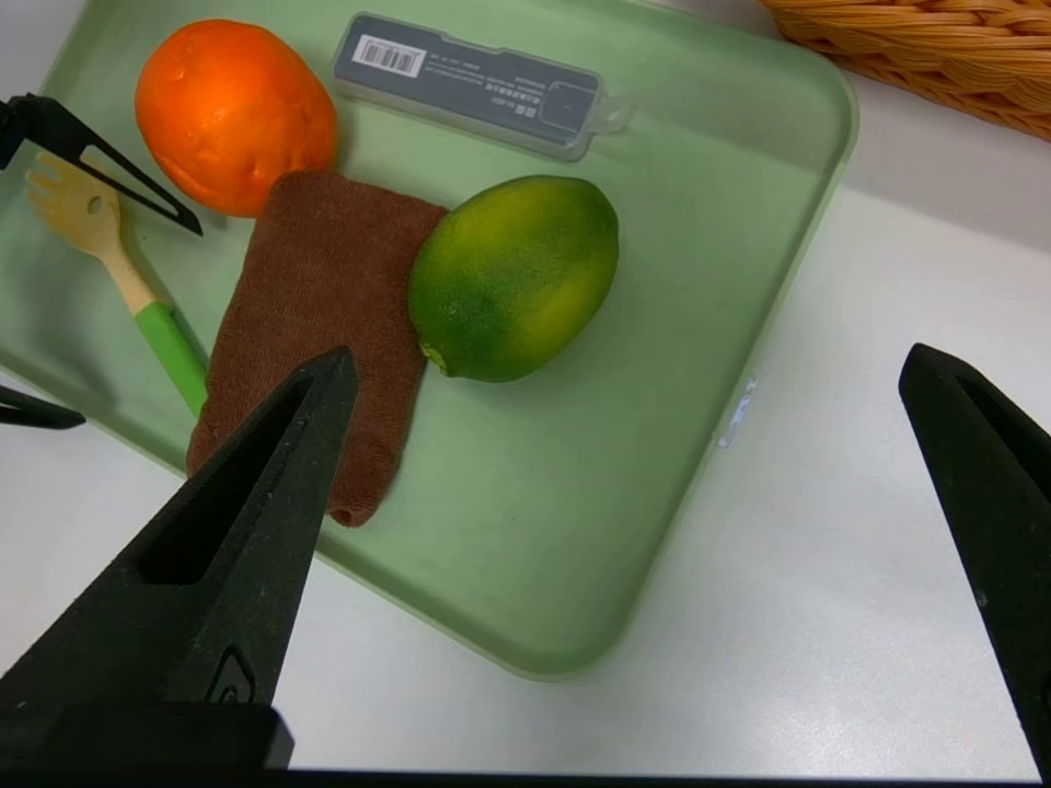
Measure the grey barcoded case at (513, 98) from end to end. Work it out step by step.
Physical span ~ 13.6 cm
Edge pixels: (336, 51), (622, 128)
Apparent span = sqrt((622 - 336)**2 + (128 - 51)**2) = 296 px
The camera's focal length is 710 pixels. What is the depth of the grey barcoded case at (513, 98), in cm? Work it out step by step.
Depth = focal length * physical span / apparent span = 710 * 13.6 / 296 = 32.6 cm
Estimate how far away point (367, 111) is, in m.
0.332
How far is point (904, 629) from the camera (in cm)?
25.3
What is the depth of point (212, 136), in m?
0.268
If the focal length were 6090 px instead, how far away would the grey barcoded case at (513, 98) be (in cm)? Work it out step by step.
Depth = focal length * physical span / apparent span = 6090 * 13.6 / 296 = 279.8 cm
